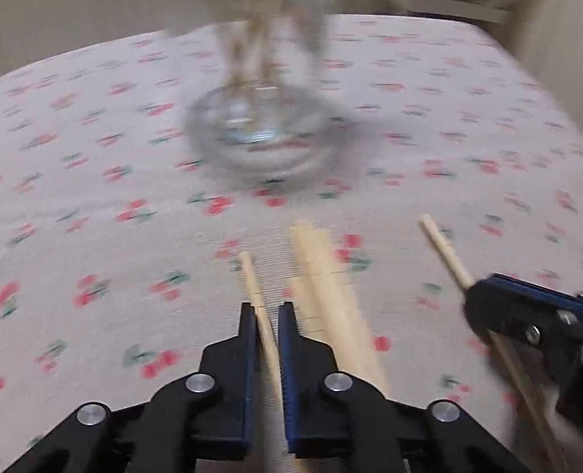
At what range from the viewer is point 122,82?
8.47 inches

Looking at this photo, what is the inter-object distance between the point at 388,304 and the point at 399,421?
0.230 feet

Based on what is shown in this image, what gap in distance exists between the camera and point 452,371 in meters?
0.124

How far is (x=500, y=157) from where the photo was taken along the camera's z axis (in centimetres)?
19.5

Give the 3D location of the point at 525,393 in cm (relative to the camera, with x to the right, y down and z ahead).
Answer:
(10.2, 6.7, 11.5)

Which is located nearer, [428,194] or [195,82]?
[428,194]

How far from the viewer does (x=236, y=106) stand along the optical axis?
0.573 ft

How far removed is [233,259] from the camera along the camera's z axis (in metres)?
0.147

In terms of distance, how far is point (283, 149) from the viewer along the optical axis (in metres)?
0.185

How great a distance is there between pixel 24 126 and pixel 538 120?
0.394m

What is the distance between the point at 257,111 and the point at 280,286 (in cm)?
9.2

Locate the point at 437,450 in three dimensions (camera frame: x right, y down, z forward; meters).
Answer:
(0.031, 0.045, 0.059)

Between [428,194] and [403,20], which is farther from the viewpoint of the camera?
[403,20]

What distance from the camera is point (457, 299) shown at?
0.142 m

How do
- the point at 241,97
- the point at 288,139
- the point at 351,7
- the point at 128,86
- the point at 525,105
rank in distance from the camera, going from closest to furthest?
the point at 241,97 < the point at 288,139 < the point at 128,86 < the point at 525,105 < the point at 351,7

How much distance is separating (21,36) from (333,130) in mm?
1044

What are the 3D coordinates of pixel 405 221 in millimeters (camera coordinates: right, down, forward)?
(55, -7, 163)

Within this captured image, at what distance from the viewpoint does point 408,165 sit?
185 millimetres

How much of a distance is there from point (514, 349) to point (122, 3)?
1037mm

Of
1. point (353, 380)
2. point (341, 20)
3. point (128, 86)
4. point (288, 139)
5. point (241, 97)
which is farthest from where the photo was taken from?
point (341, 20)

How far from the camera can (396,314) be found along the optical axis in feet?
0.450

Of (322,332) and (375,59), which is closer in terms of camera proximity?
(322,332)

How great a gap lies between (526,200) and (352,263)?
12.4 cm
